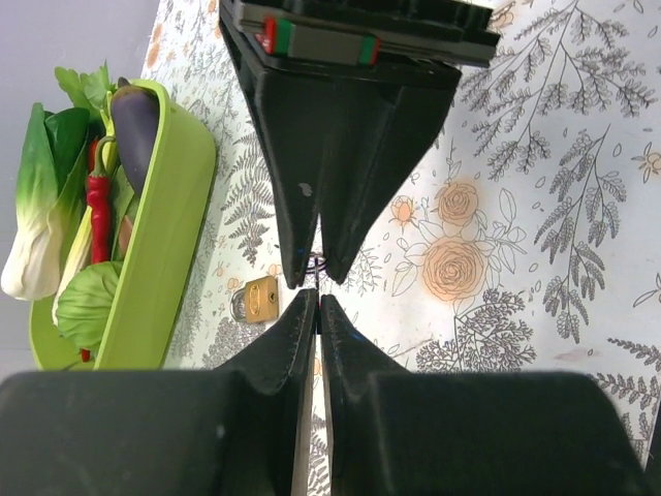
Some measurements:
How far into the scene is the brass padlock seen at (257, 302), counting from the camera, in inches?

13.5 inches

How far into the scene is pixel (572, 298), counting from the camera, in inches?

8.0 inches

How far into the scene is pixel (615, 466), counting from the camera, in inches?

1.2 inches

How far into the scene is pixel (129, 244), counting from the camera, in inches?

14.7 inches

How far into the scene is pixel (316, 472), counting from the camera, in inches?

11.3 inches

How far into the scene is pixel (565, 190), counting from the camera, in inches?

8.4 inches

